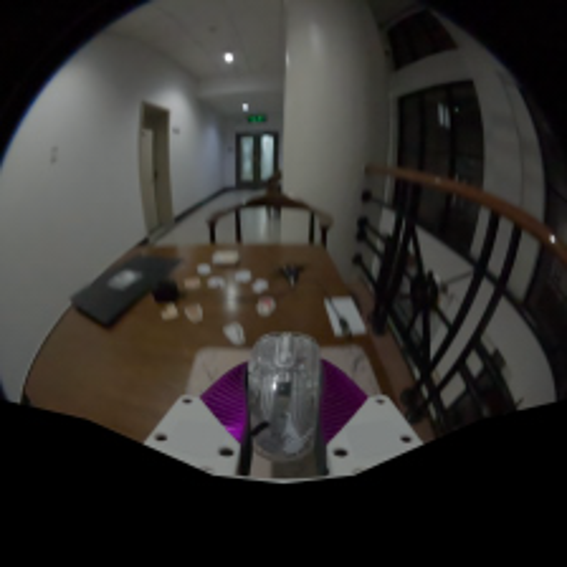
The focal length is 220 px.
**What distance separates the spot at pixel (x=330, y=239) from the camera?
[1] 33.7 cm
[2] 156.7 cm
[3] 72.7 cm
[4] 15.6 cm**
[2]

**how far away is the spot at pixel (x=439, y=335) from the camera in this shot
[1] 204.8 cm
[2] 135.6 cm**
[2]

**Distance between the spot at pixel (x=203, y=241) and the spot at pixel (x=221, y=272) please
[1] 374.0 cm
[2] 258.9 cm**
[2]

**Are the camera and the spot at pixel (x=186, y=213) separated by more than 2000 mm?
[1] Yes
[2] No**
[1]

